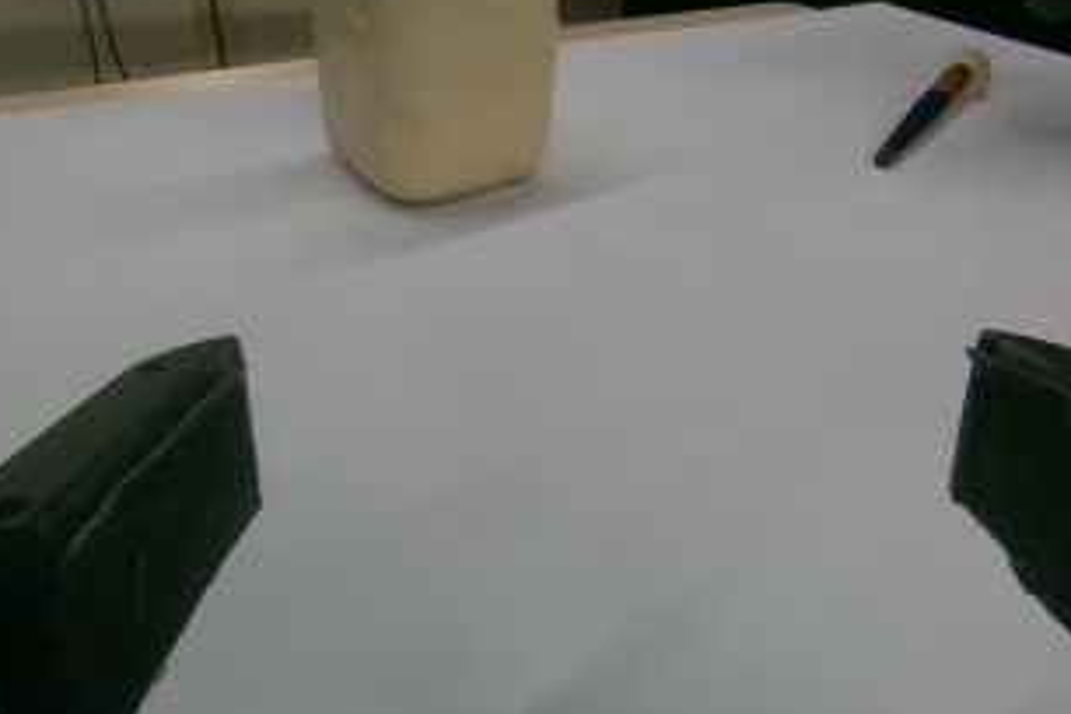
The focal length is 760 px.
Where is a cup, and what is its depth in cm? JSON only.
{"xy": [442, 43], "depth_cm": 27.2}
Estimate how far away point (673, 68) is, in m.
0.49
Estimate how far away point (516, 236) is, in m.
0.30
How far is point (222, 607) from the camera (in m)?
0.16
